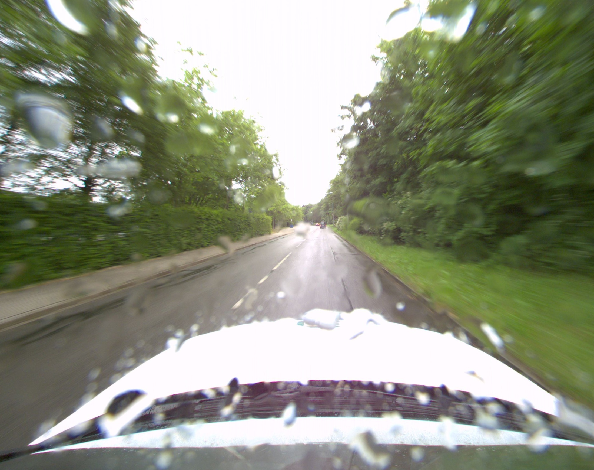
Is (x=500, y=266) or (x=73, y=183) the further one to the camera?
(x=73, y=183)

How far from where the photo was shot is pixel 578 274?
395 centimetres

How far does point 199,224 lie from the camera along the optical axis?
16.0 m

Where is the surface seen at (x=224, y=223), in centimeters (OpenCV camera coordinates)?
(-519, -86, 1947)

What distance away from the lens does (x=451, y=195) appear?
6.12 metres

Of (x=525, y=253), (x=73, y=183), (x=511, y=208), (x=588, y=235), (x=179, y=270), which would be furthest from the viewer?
(x=73, y=183)

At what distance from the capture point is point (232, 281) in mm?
7252

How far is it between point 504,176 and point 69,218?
1159 cm

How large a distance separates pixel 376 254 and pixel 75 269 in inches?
388

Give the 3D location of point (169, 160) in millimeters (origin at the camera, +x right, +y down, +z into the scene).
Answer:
(-5154, -3032, 10945)

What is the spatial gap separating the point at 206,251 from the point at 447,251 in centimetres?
1193

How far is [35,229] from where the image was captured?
282 inches

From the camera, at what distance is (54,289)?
687 cm

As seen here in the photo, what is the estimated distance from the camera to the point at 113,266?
32.4 feet

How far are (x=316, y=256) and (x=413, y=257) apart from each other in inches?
180

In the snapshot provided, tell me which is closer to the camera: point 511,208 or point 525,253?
point 525,253

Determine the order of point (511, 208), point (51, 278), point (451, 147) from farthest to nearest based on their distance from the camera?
point (51, 278) → point (451, 147) → point (511, 208)

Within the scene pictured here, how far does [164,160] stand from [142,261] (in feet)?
13.4

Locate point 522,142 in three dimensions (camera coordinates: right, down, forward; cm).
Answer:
(417, -169, 448)

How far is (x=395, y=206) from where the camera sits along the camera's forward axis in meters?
12.0

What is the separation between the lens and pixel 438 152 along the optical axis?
9320 mm

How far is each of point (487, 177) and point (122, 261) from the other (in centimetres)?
1193

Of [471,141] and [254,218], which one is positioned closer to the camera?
[471,141]
